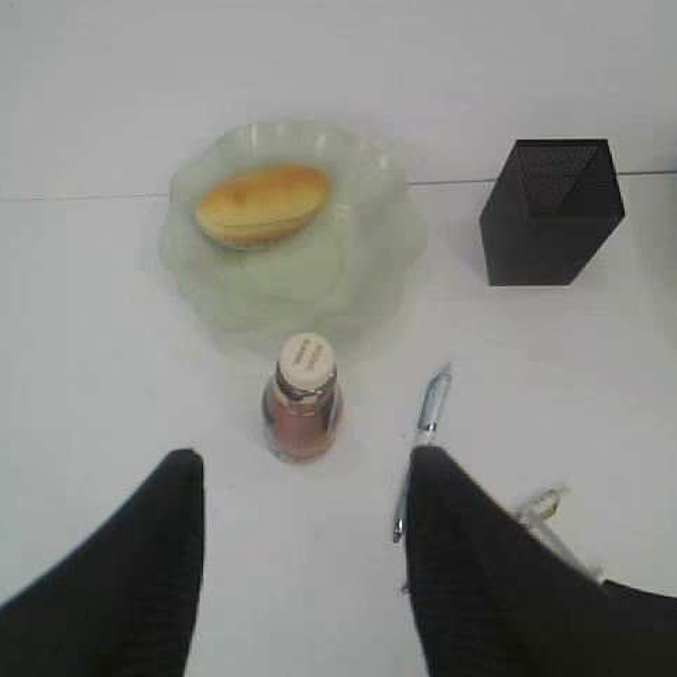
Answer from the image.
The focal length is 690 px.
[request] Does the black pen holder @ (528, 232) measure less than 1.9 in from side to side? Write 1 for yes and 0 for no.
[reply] 0
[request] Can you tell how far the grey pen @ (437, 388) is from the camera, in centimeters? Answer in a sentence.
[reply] The distance from the camera to the grey pen @ (437, 388) is 55.6 cm.
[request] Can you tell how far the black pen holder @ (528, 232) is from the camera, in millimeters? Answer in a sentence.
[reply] Relative to the camera, the black pen holder @ (528, 232) sits at a depth of 524 mm.
